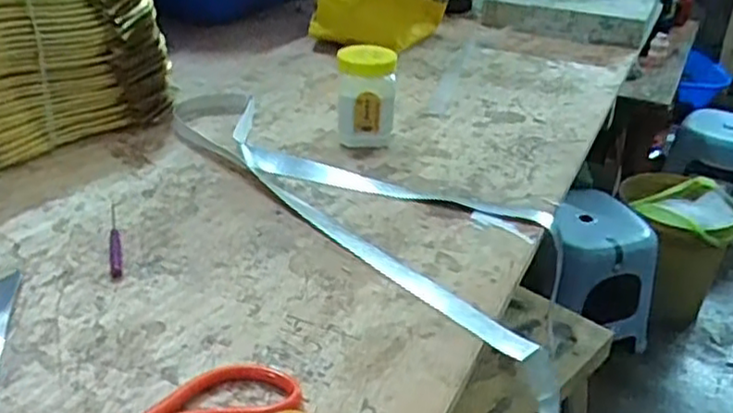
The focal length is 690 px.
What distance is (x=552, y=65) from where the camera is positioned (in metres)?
1.157

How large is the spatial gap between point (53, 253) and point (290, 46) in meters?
0.672

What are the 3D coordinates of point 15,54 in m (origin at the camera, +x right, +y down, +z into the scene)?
(-0.372, -0.161, 0.735)

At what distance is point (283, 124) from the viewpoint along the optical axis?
35.81 inches

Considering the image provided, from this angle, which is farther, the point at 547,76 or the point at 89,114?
the point at 547,76

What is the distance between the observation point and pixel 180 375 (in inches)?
19.51

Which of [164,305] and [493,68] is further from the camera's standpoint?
[493,68]

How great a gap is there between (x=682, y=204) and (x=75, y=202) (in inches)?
54.74

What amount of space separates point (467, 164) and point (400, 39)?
489 millimetres

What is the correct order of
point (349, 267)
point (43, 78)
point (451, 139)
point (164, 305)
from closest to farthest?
point (164, 305), point (349, 267), point (43, 78), point (451, 139)

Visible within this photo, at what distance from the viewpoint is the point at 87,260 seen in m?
0.613

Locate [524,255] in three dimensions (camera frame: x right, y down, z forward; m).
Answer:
(0.149, 0.046, 0.657)

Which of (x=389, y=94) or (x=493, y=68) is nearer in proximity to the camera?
(x=389, y=94)

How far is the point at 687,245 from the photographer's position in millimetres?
1492

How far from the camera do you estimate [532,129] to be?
0.923 m

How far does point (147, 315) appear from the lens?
55.2 centimetres

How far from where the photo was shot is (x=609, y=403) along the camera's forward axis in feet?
4.763

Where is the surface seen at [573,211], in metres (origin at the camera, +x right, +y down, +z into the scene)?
(0.458, 0.011, 1.536)

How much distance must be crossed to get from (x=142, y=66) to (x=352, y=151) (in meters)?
0.279

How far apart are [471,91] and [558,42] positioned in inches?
13.33

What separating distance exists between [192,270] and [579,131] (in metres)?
0.548

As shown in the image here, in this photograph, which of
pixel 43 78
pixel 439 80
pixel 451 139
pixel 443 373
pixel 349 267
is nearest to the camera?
pixel 443 373

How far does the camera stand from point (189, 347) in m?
0.523
